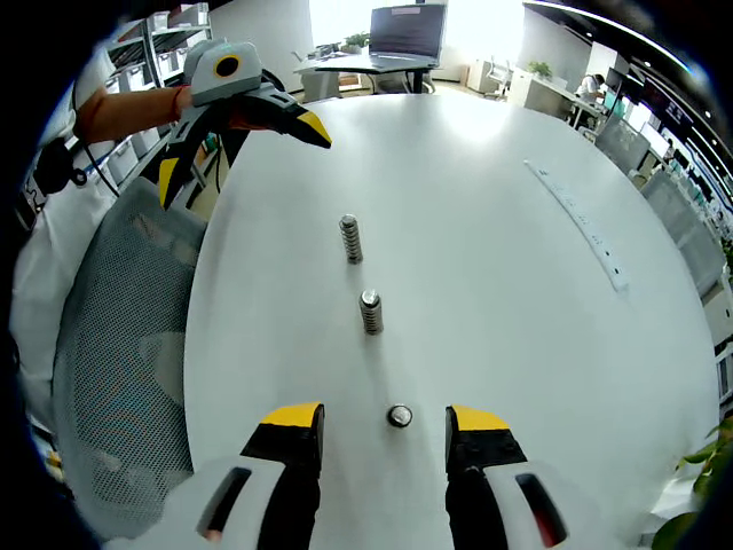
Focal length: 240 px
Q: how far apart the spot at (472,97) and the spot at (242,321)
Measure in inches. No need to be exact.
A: 35
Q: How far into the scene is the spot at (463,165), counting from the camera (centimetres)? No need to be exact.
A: 34
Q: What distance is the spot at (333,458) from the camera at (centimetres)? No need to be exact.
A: 16
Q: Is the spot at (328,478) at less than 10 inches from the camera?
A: yep
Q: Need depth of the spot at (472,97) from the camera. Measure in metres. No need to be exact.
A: 0.57
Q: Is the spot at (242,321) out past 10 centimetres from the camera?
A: yep
